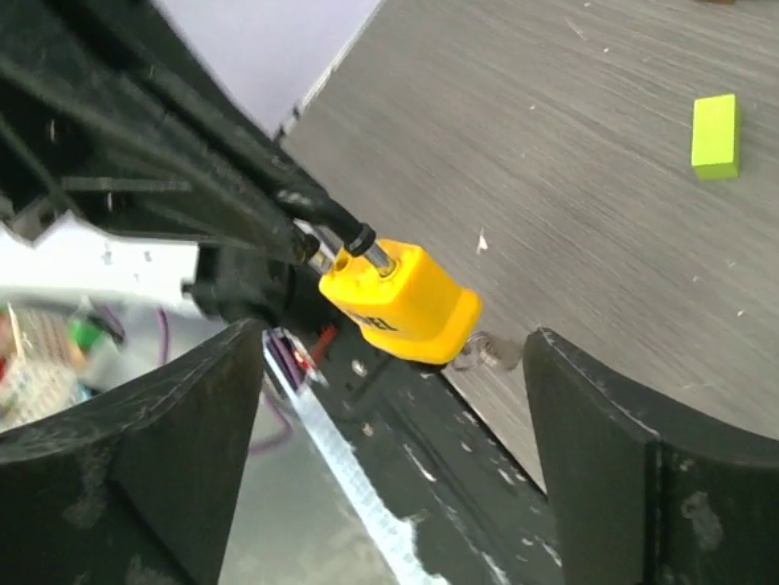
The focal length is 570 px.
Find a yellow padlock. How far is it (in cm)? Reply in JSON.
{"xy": [414, 313], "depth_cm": 17.8}
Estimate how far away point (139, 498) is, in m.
0.078
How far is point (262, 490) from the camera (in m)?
0.532
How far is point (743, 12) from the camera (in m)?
0.411
